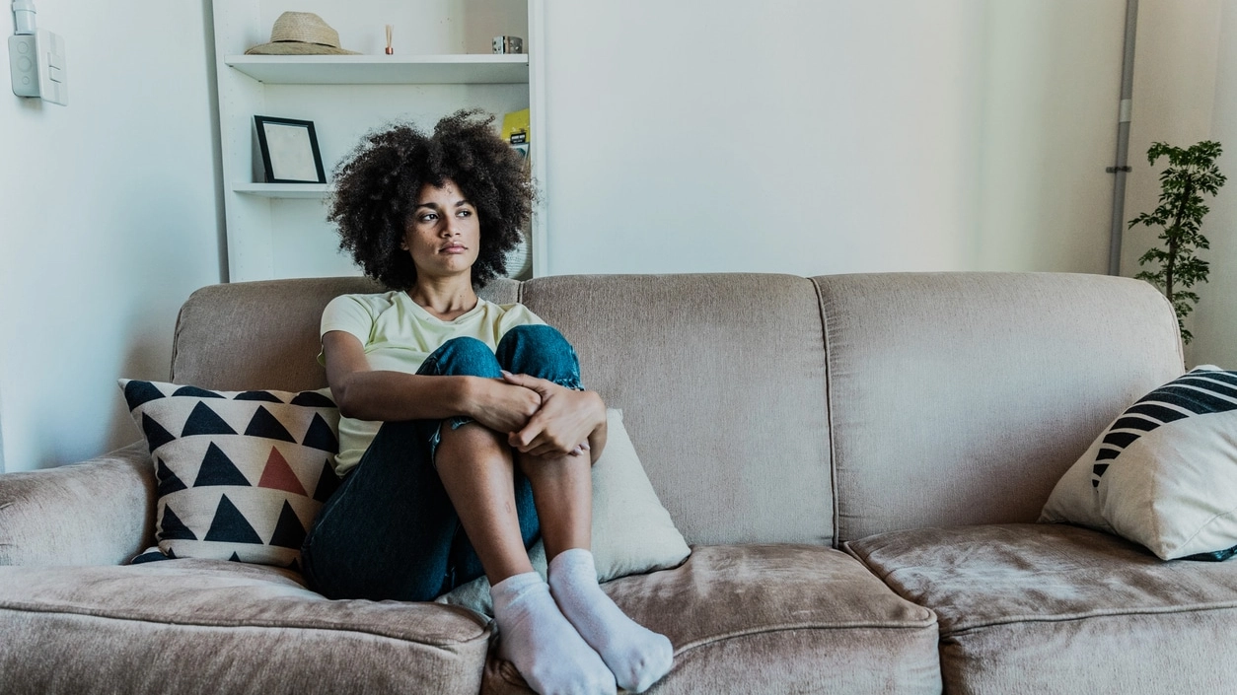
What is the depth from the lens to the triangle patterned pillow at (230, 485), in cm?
135.3
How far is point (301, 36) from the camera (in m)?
2.201
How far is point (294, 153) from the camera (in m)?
2.359
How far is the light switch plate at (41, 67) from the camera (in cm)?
150.3
